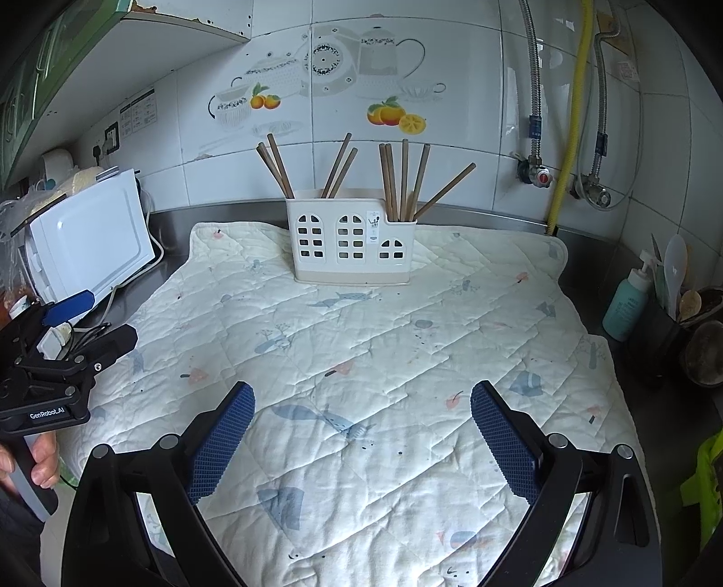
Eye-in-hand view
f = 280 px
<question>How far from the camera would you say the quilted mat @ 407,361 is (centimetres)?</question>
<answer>Approx. 31.1 cm</answer>
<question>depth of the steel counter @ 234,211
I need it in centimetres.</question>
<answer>Approx. 52.0 cm</answer>
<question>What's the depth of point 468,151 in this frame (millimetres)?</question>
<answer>Approx. 398 mm</answer>
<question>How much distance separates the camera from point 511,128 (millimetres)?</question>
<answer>Approx. 353 mm</answer>
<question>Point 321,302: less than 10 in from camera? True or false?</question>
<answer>False</answer>
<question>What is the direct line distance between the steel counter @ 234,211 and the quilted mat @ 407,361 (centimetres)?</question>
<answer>Approx. 46.3 cm</answer>
